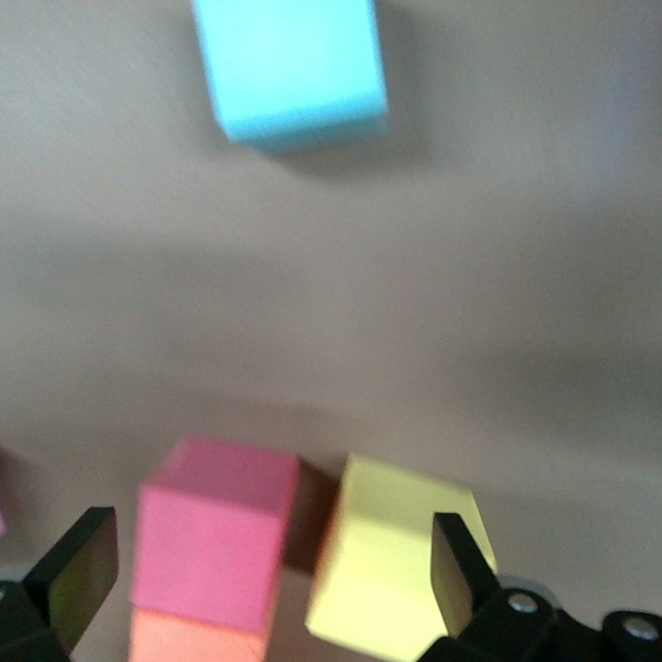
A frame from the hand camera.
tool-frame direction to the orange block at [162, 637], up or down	Down.
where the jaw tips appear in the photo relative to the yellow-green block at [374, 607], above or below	Above.
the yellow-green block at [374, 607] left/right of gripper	Right.
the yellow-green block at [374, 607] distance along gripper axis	4.8 cm.
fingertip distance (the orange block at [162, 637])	11.7 cm.
